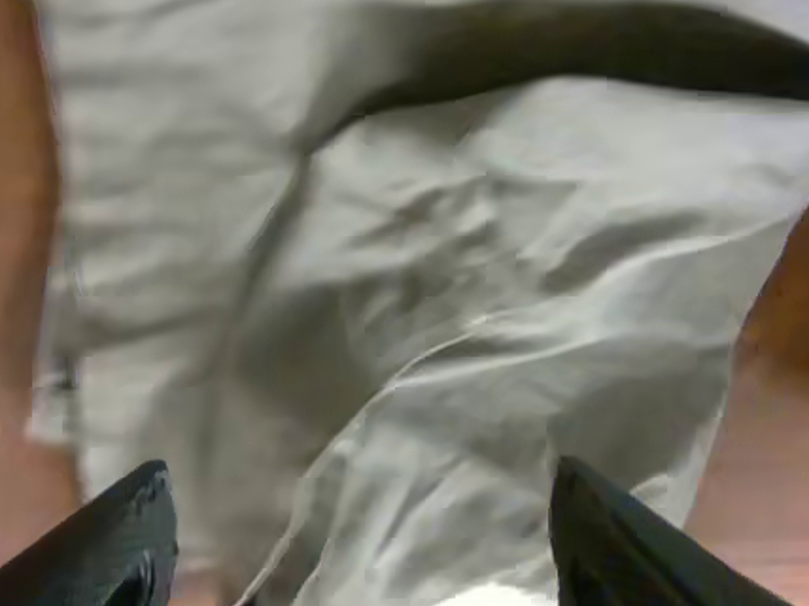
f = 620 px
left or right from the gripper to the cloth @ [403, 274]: right
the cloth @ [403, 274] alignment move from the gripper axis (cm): right by 1.5, down by 3.1
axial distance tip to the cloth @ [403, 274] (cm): 14.1
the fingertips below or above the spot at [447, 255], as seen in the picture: below
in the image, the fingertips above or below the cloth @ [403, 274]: below
